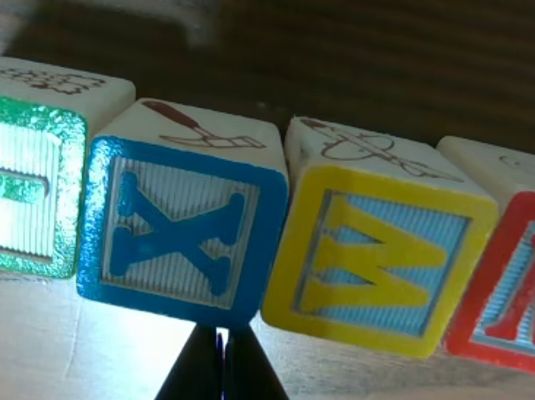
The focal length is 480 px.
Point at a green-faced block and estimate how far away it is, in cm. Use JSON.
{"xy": [2, 116], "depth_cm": 6.9}
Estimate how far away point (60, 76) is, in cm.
8.7
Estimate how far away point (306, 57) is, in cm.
9.3
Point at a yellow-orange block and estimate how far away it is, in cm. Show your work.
Pixel: (391, 221)
Opposite edges: (288, 221), (475, 263)
Apparent span = √((475 − 288)² + (263 − 221)²) = 192 px
Physical span ≈ 2.9 cm
Distance from the camera = focal length × physical span ÷ apparent span = 480 × 2.9 ÷ 192 = 7.2 cm
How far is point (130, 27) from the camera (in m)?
0.09
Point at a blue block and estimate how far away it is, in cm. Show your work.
Pixel: (183, 208)
Opposite edges: (84, 213), (274, 253)
Apparent span = √((274 − 84)² + (253 − 213)²) = 194 px
Physical span ≈ 2.9 cm
Distance from the camera = focal length × physical span ÷ apparent span = 480 × 2.9 ÷ 194 = 7.2 cm
